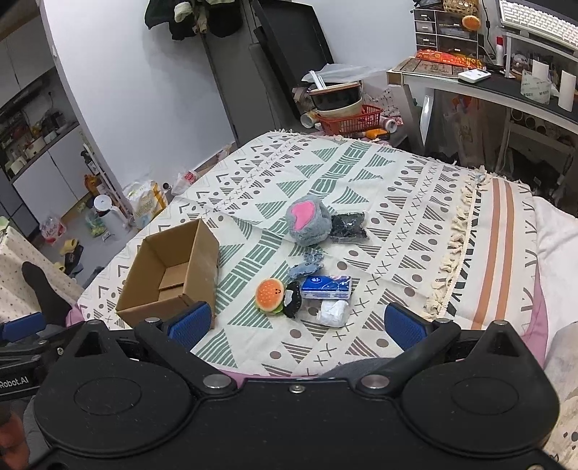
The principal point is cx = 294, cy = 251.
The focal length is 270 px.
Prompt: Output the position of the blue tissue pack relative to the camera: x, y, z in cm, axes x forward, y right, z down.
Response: (38.7, 3.6, 7.2)

